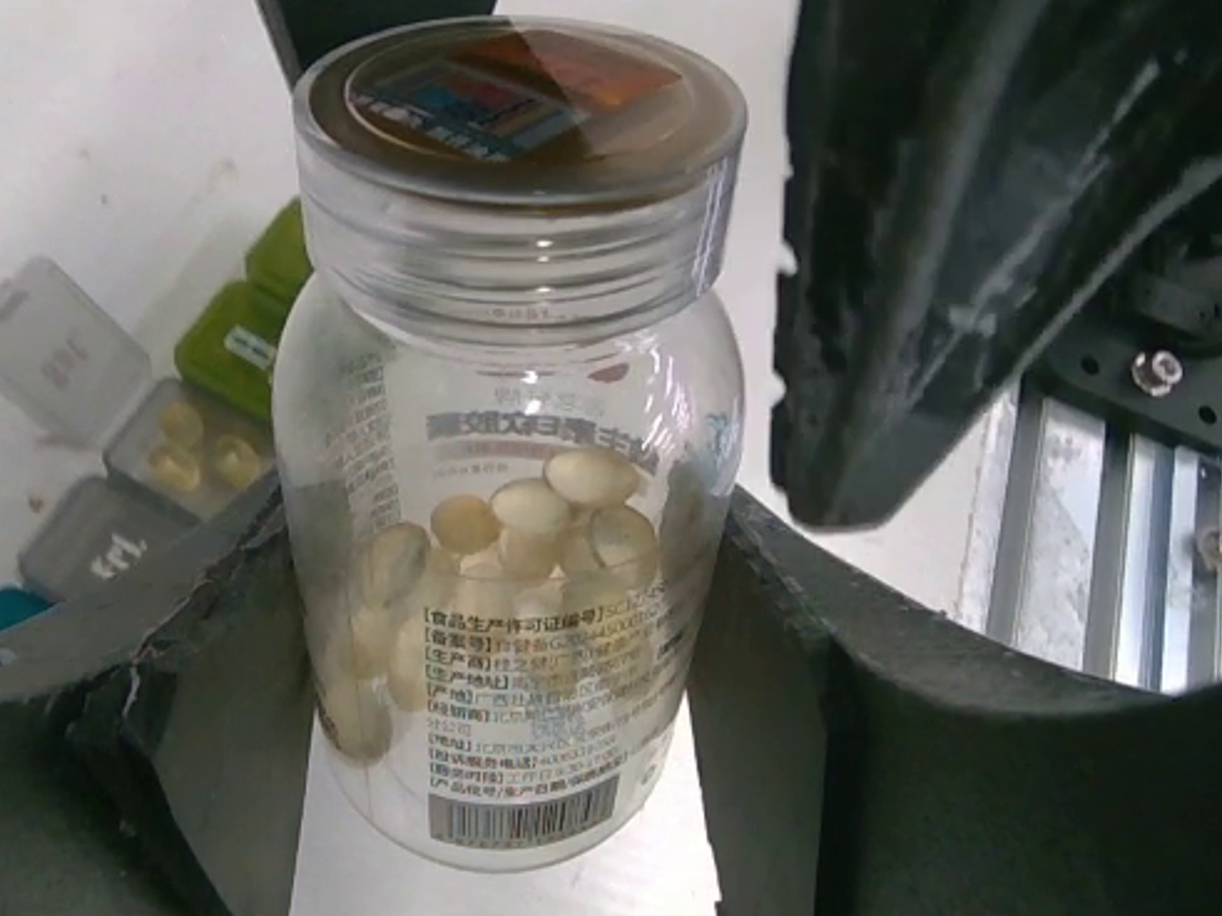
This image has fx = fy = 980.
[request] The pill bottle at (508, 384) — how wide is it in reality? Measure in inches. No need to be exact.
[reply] 2 inches.
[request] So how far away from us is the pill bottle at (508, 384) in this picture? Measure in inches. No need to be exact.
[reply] 3 inches.
